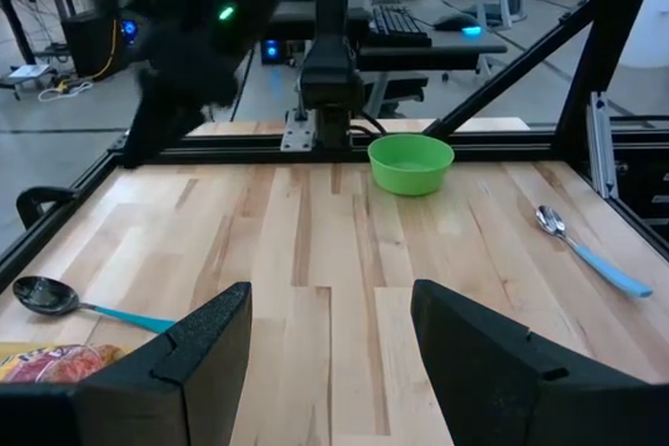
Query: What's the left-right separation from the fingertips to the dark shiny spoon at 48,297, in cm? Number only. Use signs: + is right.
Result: -26.1
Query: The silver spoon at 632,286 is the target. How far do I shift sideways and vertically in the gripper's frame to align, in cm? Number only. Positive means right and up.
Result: [31.4, -13.0]
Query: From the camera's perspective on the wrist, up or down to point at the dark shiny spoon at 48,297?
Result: down
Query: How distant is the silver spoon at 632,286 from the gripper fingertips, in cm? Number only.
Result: 41.9
